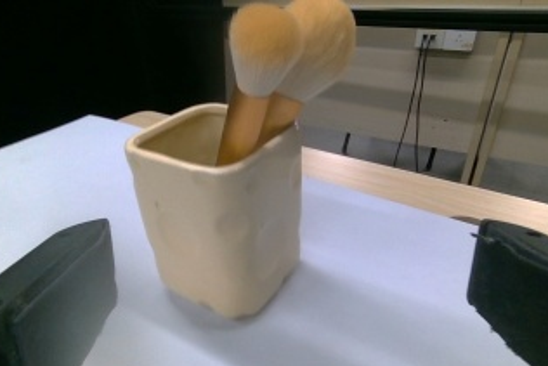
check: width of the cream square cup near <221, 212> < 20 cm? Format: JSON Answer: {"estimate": true}
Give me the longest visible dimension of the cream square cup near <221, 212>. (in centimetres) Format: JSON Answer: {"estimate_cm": 13.9}
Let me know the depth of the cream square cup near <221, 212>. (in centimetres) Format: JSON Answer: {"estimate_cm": 18.4}
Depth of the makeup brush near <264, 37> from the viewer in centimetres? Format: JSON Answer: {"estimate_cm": 14.6}
